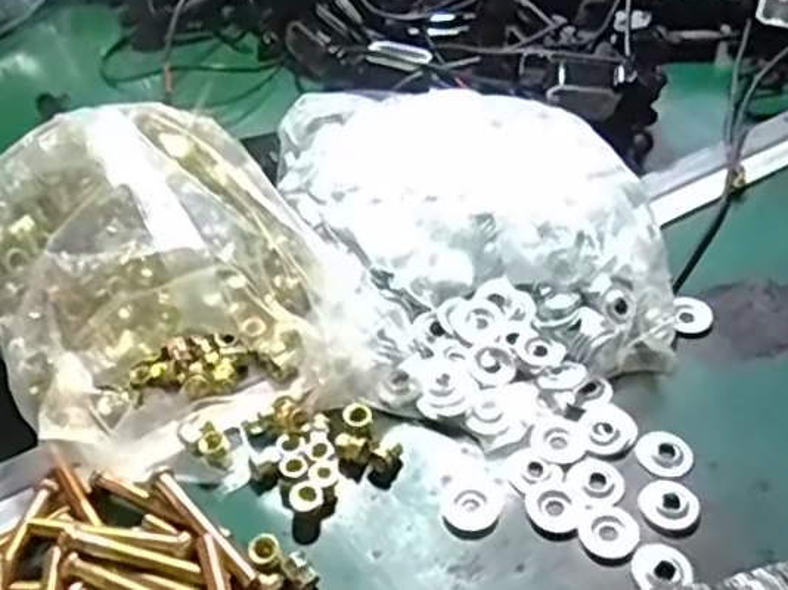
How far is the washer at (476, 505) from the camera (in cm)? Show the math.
Edges: (440, 505), (504, 505)
Actual span ~ 2.5 cm
Span in the image = 504 - 440 = 64 px
Focal length ~ 900 px
Depth = focal length * actual span / span in the image = 900 * 2.5 / 64 = 35.2 cm
